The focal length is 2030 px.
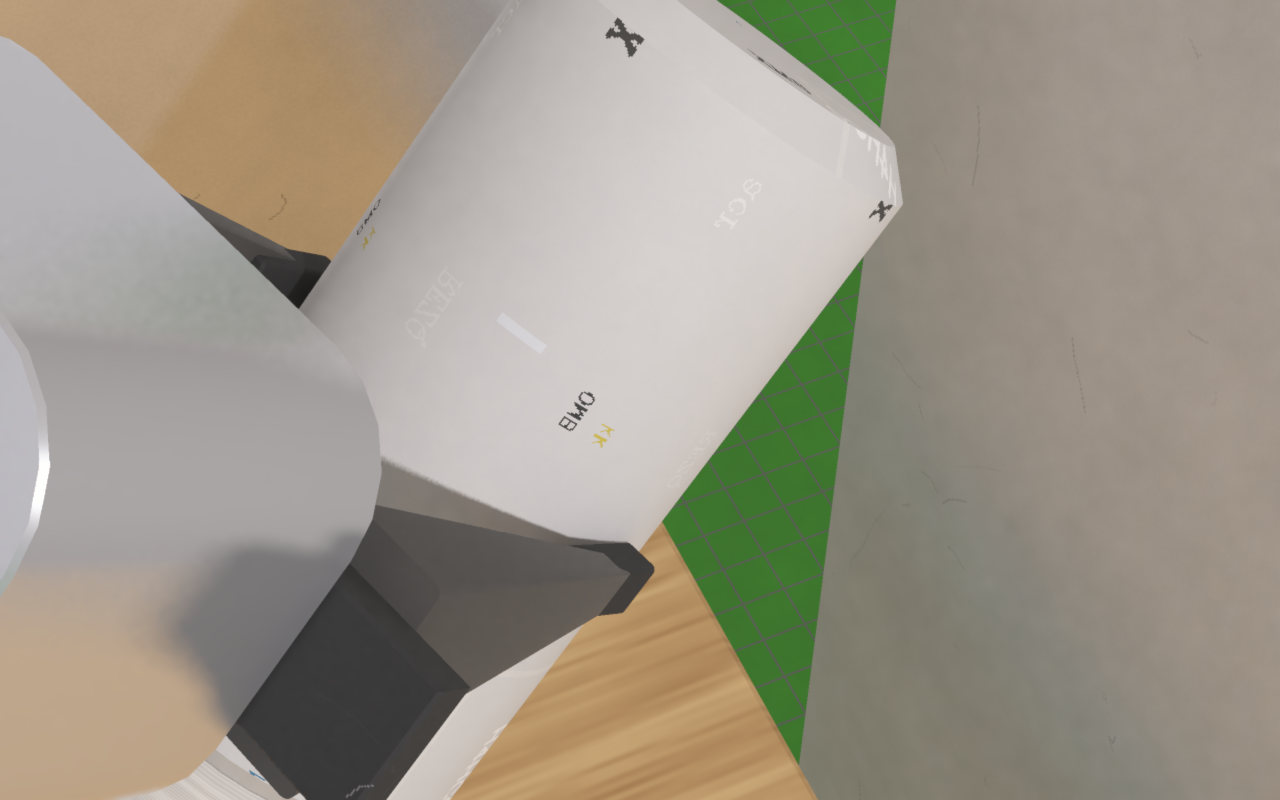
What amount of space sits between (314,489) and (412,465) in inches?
3.27

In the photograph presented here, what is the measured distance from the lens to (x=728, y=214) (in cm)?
26.9

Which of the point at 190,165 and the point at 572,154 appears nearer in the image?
the point at 572,154

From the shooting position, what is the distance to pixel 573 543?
0.288m

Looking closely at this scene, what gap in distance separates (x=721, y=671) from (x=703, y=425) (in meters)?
0.347

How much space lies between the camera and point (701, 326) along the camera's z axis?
27.6cm

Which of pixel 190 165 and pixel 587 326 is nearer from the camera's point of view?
pixel 587 326

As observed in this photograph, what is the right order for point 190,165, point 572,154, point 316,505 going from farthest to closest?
point 190,165 → point 572,154 → point 316,505

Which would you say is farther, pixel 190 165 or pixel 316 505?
pixel 190 165

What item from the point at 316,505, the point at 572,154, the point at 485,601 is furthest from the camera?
the point at 572,154

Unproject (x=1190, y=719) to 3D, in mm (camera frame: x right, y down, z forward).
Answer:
(153, 89, 565)

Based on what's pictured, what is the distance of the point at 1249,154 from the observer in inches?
17.76

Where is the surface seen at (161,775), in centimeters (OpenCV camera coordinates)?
(-4.9, 3.9, 20.9)

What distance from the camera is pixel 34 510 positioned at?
0.162 meters

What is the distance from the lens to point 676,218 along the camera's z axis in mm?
268

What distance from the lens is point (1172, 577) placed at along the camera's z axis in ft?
1.798

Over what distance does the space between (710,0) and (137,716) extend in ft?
0.511

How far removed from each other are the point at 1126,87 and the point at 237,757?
0.961ft

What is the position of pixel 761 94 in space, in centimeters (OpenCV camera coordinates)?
(1.6, -4.0, 26.6)

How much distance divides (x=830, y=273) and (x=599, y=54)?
4.6 centimetres

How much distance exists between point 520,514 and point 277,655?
0.249ft

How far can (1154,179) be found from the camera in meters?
0.491

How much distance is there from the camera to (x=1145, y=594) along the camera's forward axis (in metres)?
0.566
